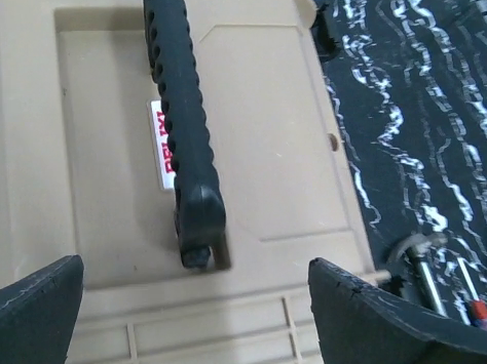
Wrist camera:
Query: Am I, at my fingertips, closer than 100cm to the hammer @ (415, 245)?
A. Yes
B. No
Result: A. Yes
